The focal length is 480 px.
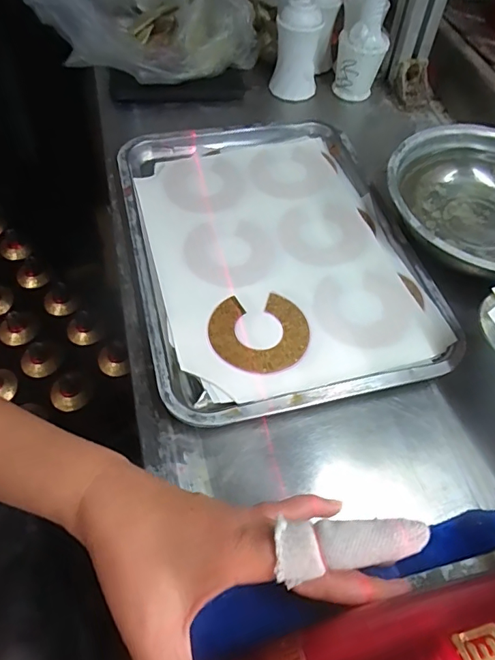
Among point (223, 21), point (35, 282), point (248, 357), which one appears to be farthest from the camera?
point (35, 282)

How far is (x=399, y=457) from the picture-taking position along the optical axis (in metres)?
0.367

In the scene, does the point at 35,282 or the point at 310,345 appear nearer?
the point at 310,345

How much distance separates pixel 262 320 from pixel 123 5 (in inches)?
20.92

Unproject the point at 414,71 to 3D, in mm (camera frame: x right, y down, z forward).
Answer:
(217, -335, 621)

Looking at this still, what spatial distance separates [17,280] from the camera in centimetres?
99.0

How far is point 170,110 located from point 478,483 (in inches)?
20.77

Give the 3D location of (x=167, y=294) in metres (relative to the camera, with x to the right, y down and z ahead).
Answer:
(-0.071, -0.031, 0.425)

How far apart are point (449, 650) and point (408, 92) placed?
63.3cm

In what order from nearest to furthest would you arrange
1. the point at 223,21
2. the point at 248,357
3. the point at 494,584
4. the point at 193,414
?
the point at 494,584 < the point at 193,414 < the point at 248,357 < the point at 223,21

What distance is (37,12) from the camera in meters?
0.591

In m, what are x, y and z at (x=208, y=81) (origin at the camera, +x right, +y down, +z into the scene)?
(-0.049, -0.308, 0.593)

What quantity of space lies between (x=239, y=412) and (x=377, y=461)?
112 mm

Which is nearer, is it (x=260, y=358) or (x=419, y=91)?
(x=260, y=358)

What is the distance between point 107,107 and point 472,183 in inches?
16.67

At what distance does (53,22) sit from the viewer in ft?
1.938

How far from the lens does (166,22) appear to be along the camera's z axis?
58.3 centimetres

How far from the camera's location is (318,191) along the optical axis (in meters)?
0.510

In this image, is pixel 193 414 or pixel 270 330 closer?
pixel 193 414

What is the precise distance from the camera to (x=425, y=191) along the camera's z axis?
50.3 centimetres

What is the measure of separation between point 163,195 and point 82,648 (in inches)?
15.43

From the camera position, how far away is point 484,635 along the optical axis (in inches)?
7.57

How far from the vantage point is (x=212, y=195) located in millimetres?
492
